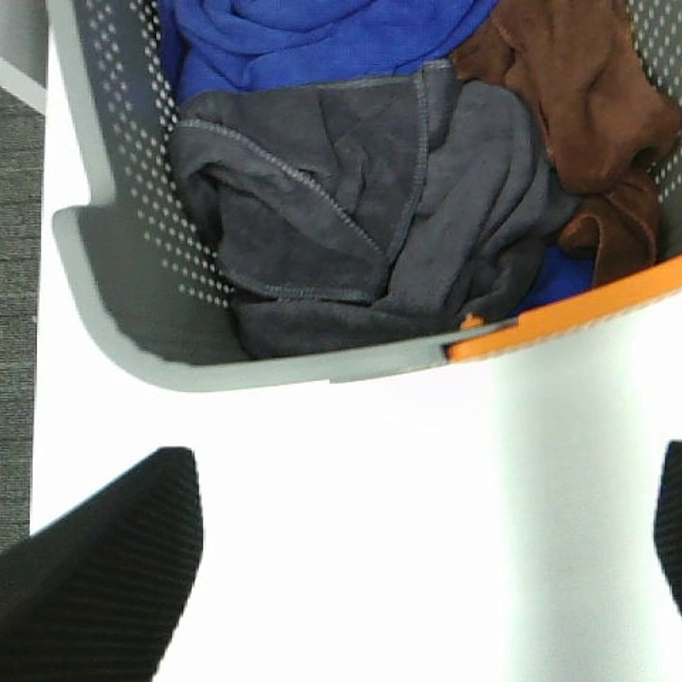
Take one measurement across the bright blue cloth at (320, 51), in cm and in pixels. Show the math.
Physical span ≈ 16.3 cm
Opposite edges: (161, 51), (449, 51)
Span in pixels = 449 − 161 = 288 px
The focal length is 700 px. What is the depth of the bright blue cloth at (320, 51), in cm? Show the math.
Distance from the camera = focal length × physical span ÷ span in pixels = 700 × 16.3 ÷ 288 = 39.6 cm
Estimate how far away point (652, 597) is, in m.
0.397
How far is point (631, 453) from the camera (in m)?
0.410
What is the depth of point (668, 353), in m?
0.417
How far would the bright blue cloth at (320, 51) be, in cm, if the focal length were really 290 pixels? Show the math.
Distance from the camera = focal length × physical span ÷ span in pixels = 290 × 16.3 ÷ 288 = 16.4 cm
